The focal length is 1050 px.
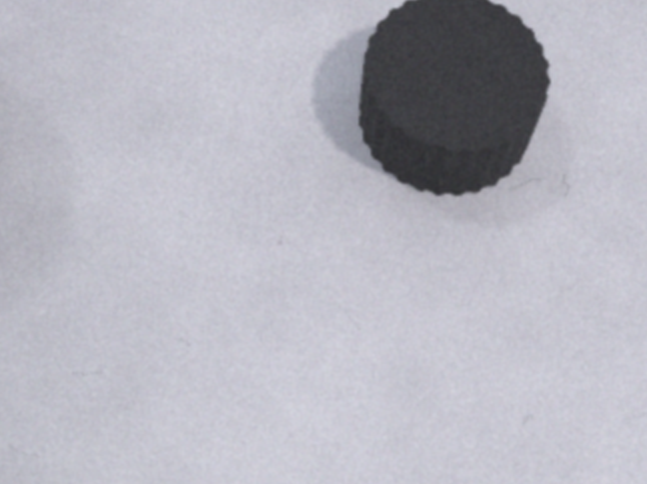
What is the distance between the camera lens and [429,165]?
20.3 centimetres

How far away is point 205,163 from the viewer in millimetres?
214

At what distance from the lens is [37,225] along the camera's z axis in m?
0.21

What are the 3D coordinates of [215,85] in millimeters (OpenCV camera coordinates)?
(-22, -32, 222)

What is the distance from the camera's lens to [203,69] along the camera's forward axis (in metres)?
0.22

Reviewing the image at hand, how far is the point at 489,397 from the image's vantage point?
7.68 inches

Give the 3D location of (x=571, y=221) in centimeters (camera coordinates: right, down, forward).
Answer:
(5.1, -0.4, 21.1)

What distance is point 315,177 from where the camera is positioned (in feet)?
0.70

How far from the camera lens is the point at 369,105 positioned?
20.4 centimetres

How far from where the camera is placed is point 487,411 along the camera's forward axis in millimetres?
194
